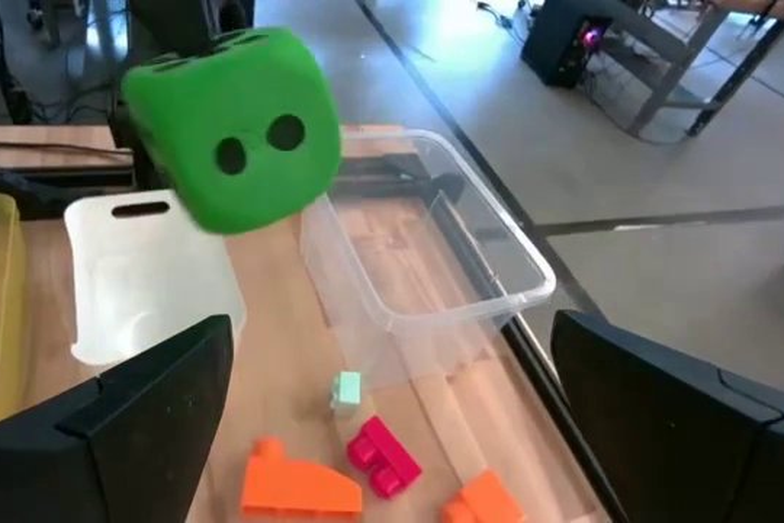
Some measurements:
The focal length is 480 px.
Lining my fingers up with the green block @ x=234, y=116 takes a sideways move of 6.3 centimetres to the left.
Lining my fingers up with the orange block @ x=292, y=488 takes a sideways move of 6.3 centimetres to the left.
The forward offset of the orange block @ x=292, y=488 from the gripper's fingertips along the approach axis is 18.9 centimetres.
In this camera frame, the fingers aim at the green block @ x=234, y=116 once they move up.
Measured along the approach axis, the fingertips are short of the red block @ x=379, y=456 by 22.9 centimetres.
